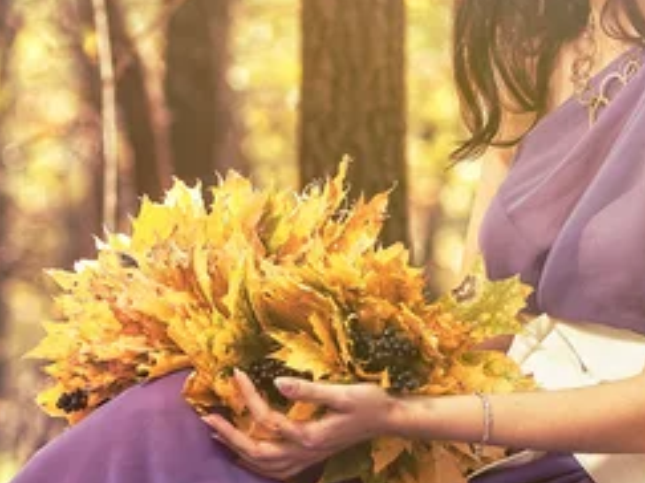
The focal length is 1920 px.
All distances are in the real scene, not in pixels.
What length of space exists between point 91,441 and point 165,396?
5.6 inches

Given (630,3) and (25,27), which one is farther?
(25,27)

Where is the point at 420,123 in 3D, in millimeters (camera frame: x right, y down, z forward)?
(621, -747, 12136)

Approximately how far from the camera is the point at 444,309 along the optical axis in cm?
326

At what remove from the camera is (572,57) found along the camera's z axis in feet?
12.6

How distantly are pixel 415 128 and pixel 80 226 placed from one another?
7.62ft

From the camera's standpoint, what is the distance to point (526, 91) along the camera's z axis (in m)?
3.92

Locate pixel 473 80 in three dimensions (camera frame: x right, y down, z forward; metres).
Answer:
(0.32, -0.33, 4.00)

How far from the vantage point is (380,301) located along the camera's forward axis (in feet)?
10.3

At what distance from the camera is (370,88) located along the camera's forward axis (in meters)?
4.81

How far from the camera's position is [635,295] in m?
3.36

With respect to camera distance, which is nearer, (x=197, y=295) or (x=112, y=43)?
(x=197, y=295)

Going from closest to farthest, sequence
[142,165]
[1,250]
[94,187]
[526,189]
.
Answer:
[526,189] → [142,165] → [94,187] → [1,250]

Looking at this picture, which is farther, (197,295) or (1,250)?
(1,250)

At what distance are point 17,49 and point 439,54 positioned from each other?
2.71 m

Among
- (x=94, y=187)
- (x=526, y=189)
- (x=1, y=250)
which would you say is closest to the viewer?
(x=526, y=189)

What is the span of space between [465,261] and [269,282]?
742 millimetres

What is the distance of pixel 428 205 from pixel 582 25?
411 inches

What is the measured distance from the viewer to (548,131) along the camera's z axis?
3.72 m

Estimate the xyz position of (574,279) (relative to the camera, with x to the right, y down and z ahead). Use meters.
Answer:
(0.45, 0.07, 3.45)

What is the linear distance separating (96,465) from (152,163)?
4.03 meters

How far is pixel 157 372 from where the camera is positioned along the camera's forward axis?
323 cm

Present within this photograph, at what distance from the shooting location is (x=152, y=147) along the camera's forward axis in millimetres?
7172
